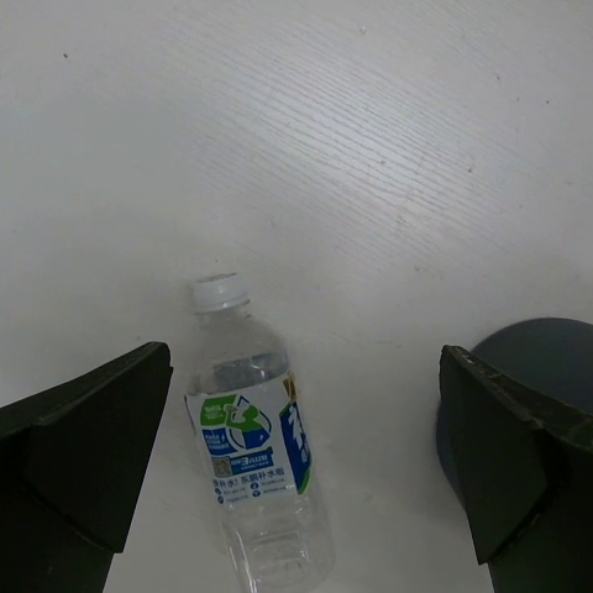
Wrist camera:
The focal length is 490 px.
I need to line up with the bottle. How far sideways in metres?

left 0.036 m

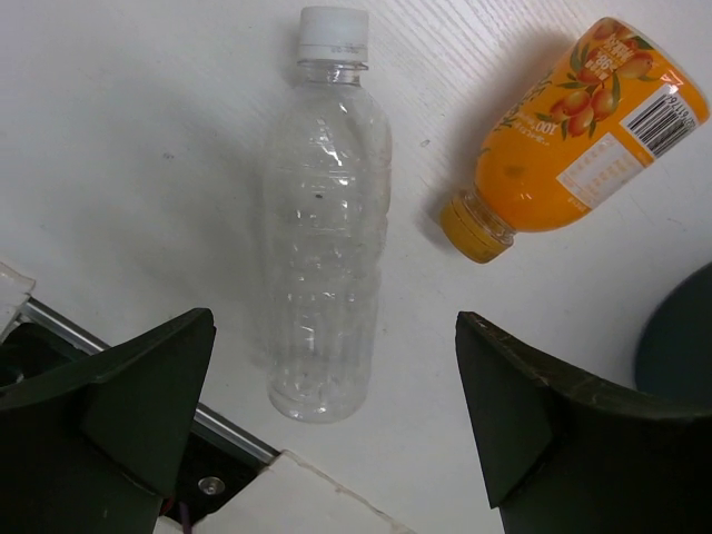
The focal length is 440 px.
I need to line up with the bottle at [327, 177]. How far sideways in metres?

left 0.007 m

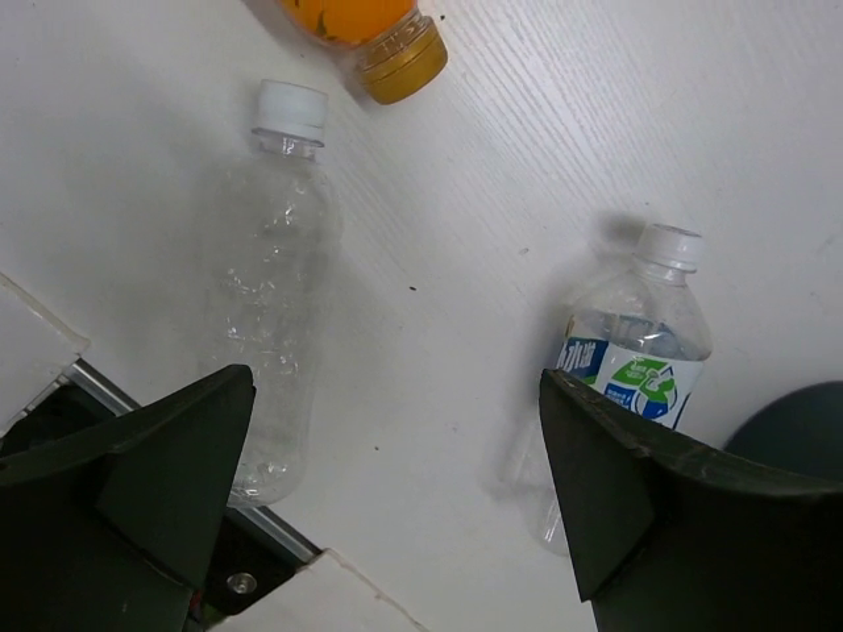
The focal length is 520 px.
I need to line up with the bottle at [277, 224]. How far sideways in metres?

left 0.067 m

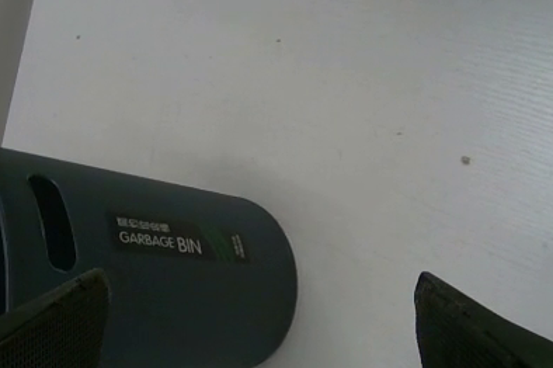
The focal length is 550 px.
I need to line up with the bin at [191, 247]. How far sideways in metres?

left 0.057 m

